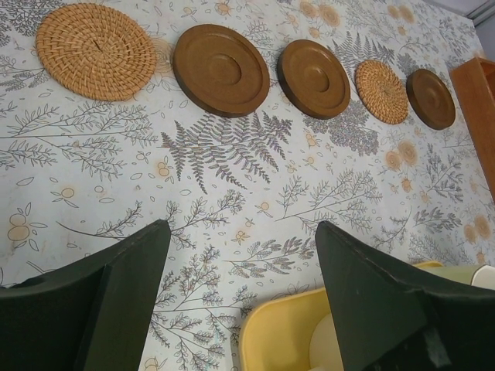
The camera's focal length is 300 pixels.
I need the approach-axis distance from the fingertips to the brown coaster at [93, 49].
(A) 0.189 metres
(B) 0.335 metres
A

How much do the fingers need to go left or right to get in line with the yellow tray at [277, 330]?
(A) 0.029 metres to the left
(B) 0.029 metres to the right
B

How far must the fingertips go to be at the tan coaster at [380, 88]?
(A) 0.396 metres
(B) 0.264 metres
A

What's the horizontal offset of the brown coaster at [93, 49] from the tool tip in this view?
(A) 0.136 metres to the left
(B) 0.136 metres to the right
A

